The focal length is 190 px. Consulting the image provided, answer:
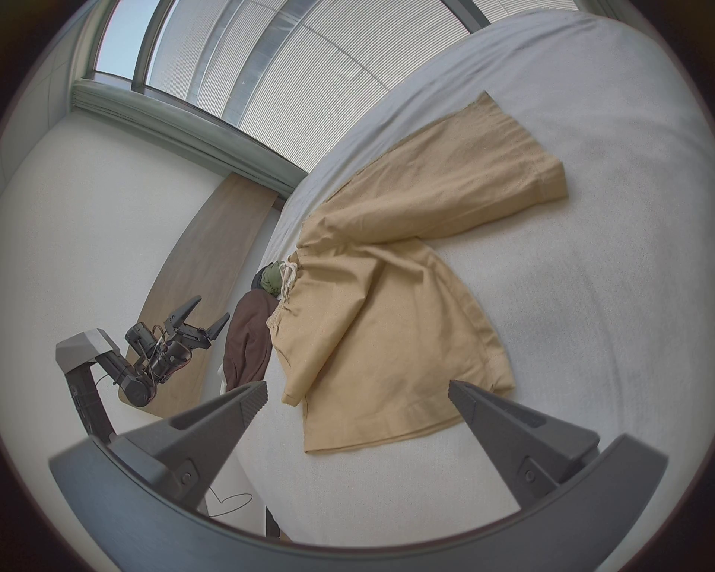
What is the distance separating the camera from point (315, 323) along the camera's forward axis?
0.287 metres

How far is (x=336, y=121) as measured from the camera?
952mm

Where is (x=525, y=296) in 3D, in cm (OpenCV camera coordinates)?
(10.6, 0.7, 9.7)

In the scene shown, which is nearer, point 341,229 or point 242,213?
point 341,229

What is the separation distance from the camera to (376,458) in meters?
0.127

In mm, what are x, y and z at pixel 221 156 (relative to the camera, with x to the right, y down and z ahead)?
(-895, -853, 967)

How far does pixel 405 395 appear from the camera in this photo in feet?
0.448

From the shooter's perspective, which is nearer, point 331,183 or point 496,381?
point 496,381

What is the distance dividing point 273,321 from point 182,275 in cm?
78.8

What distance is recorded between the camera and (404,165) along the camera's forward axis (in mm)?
246

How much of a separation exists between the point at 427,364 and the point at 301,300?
0.275 meters

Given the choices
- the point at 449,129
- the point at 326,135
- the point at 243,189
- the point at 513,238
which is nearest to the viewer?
the point at 513,238

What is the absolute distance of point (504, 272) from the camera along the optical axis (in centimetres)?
11.3

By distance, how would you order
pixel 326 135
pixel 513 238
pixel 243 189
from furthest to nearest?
pixel 243 189, pixel 326 135, pixel 513 238

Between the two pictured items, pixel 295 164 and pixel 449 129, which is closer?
pixel 449 129

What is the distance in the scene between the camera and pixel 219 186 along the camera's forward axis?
3.353 ft

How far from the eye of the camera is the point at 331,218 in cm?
25.3

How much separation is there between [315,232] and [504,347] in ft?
0.882

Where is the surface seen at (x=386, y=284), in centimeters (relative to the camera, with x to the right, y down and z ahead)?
(3.1, -0.1, 20.0)

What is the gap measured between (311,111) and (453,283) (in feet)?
4.344

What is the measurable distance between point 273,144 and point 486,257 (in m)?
1.471

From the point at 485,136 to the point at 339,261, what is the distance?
0.233 metres

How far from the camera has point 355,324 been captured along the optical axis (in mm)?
214
